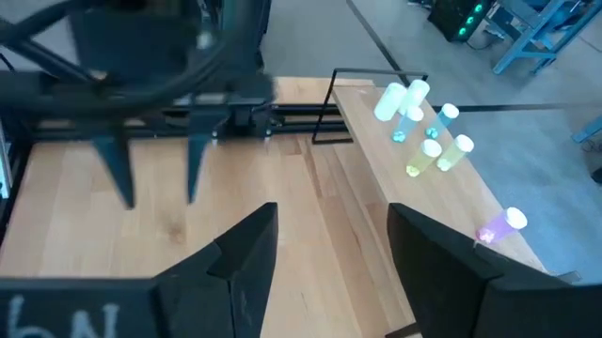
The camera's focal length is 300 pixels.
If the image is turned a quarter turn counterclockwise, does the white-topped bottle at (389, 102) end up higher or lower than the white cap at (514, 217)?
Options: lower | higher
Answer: lower
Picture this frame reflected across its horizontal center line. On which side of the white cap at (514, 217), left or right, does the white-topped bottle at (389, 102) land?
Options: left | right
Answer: left
